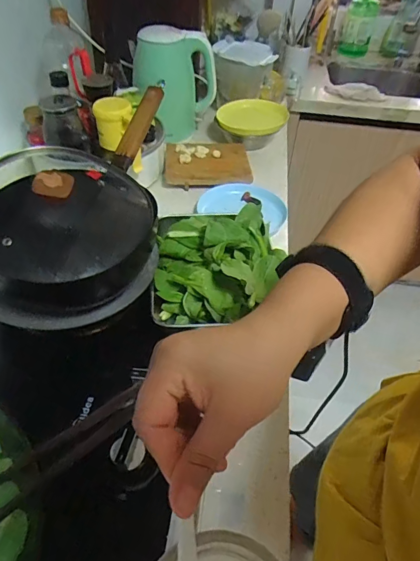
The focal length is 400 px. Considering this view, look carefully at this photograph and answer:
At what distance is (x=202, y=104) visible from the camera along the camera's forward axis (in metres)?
0.997

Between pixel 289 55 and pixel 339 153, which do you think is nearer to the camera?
pixel 289 55

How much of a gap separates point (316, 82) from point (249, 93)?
0.305 m

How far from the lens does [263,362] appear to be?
0.235 metres

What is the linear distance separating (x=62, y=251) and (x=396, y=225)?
1.513 ft

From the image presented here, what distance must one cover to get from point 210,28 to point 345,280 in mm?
1115

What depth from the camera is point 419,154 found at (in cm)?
31.1

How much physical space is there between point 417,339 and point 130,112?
1.444 meters

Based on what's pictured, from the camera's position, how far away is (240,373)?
227 mm

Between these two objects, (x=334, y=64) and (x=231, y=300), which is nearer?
(x=231, y=300)

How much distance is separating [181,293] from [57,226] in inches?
8.28

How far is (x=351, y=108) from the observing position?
1222 millimetres

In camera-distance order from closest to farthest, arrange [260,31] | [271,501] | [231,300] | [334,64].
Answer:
[271,501], [231,300], [260,31], [334,64]

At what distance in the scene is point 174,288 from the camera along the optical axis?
598mm

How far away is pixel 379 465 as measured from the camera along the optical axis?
13.86 inches

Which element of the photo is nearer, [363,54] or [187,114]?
[187,114]

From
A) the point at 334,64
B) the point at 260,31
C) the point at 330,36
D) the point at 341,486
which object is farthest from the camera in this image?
the point at 334,64

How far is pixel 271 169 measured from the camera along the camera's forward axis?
1.031 metres

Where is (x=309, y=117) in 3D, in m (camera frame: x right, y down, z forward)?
(0.305, -0.499, 1.235)

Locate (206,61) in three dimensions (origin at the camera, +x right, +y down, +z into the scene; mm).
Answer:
(-9, -497, 915)

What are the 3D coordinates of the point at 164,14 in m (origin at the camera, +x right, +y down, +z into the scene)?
(-0.091, -0.527, 0.798)

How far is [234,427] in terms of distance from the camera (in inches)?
8.59

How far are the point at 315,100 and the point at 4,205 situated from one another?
985 millimetres
